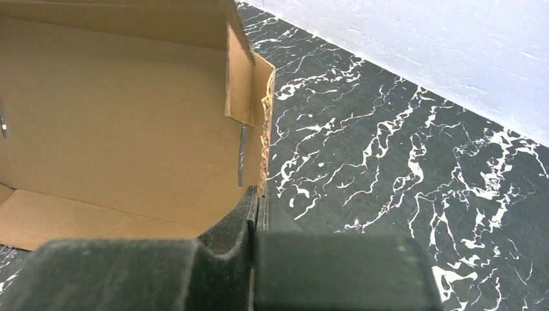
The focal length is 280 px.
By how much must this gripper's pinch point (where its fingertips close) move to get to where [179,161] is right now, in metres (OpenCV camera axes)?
(-0.074, -0.015, 0.093)

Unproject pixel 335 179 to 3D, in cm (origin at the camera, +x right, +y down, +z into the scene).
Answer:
(7.3, 2.6, 34.1)

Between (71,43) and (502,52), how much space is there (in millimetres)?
497

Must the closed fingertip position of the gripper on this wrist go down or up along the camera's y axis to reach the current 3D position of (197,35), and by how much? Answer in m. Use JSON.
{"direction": "up", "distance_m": 0.097}

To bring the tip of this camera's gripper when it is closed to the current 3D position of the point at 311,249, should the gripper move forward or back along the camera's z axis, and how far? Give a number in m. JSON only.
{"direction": "back", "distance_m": 0.116}

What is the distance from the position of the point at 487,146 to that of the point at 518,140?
5.5 cm

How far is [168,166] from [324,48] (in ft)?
1.340

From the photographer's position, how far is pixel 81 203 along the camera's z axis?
285 millimetres

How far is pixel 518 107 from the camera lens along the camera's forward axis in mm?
399

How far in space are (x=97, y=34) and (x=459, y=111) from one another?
47.9 centimetres

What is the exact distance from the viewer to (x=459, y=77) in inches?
17.01

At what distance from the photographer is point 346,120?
1.338ft

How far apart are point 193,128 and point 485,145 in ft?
1.305

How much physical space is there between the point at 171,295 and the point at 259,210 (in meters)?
0.076

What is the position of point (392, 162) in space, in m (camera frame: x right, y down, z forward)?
(0.151, 0.006, 0.362)

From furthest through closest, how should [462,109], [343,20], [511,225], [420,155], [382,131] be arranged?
[343,20] → [462,109] → [382,131] → [420,155] → [511,225]

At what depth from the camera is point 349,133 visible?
1.284ft

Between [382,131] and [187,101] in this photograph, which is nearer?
[187,101]

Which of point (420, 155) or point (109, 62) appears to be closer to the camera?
point (109, 62)

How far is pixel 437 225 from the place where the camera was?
1.009 ft

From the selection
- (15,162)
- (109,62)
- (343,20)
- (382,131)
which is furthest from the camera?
(343,20)

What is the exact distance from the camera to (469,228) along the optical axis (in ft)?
1.008

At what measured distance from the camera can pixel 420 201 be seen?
326 mm

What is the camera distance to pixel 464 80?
1.407 feet

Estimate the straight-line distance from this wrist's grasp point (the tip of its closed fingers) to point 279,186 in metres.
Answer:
0.183

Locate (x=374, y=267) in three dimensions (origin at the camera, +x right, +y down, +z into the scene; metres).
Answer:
(0.011, 0.012, 0.032)
